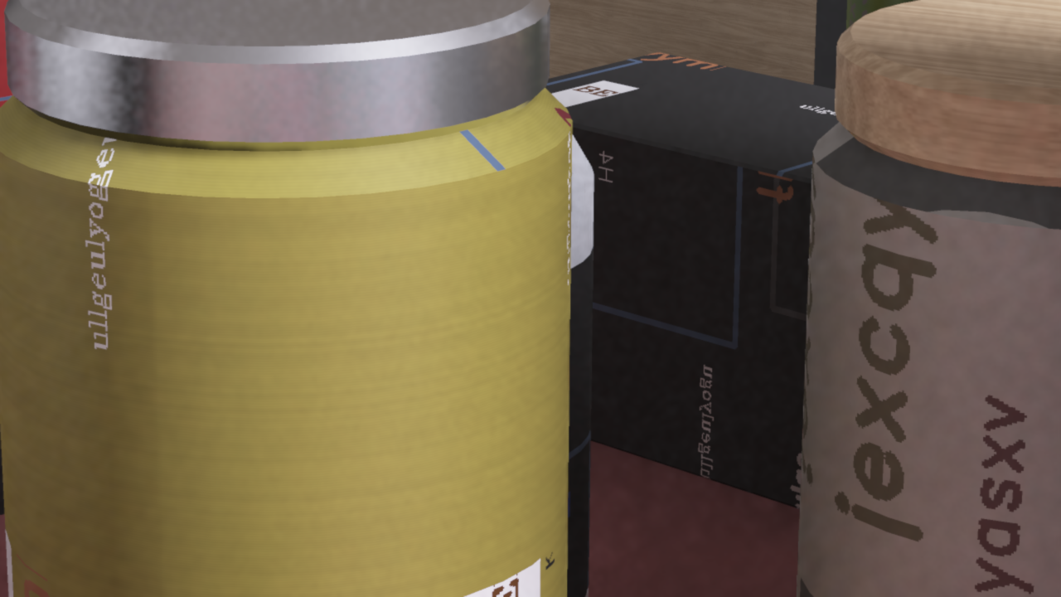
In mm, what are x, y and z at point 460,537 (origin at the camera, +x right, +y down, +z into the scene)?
(-10, 35, 436)

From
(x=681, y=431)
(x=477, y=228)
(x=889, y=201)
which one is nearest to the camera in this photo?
(x=477, y=228)

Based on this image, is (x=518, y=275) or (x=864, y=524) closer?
(x=518, y=275)

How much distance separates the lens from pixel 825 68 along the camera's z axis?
3047 millimetres

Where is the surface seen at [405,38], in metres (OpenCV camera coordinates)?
(-0.017, -0.036, 0.415)

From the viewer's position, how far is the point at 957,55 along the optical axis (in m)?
0.461

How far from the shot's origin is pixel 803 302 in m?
0.641

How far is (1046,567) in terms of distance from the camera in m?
0.457

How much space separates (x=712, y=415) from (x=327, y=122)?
0.881 ft

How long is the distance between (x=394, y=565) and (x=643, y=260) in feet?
0.815

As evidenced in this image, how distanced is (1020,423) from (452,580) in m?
0.089

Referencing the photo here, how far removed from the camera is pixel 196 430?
0.422 m

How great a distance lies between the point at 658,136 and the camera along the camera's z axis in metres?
0.667

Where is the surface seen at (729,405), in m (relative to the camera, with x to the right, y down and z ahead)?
(0.044, 0.024, 0.663)

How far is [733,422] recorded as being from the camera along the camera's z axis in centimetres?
66.3

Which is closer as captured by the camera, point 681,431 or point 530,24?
point 530,24

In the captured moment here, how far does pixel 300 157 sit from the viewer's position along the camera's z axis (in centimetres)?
41.4

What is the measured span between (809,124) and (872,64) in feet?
0.716

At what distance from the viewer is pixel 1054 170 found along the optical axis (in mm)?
442

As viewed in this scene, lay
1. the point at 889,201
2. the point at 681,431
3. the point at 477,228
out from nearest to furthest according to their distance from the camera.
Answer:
the point at 477,228
the point at 889,201
the point at 681,431

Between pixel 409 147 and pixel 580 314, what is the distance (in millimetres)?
135

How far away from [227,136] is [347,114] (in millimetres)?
17
